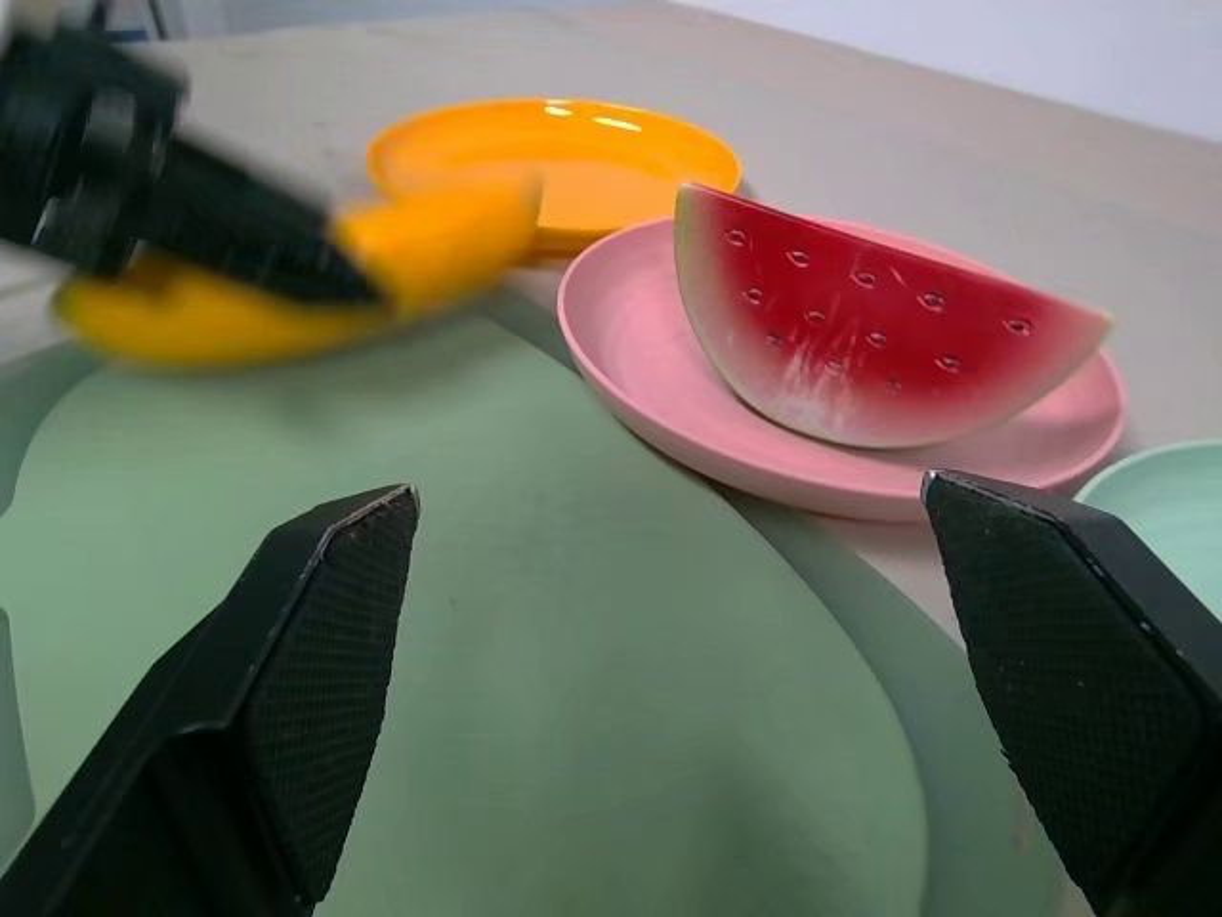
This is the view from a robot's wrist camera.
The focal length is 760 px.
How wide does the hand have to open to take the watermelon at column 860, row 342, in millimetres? 63mm.
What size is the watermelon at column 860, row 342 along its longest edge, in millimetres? 113mm.
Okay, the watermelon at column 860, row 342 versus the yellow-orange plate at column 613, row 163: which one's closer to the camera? The watermelon.
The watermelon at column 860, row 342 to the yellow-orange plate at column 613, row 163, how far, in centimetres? 25.4cm.
